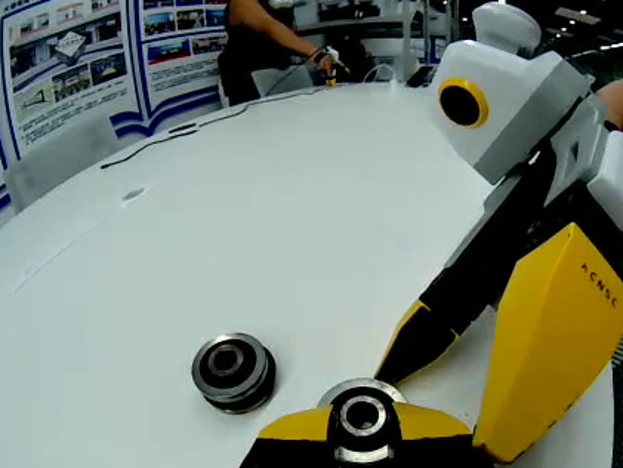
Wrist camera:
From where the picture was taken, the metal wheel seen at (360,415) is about 115 mm away.
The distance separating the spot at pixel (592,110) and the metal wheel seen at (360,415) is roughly 154 mm.
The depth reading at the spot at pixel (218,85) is 2377 mm.
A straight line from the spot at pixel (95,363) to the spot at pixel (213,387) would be 118 mm long.
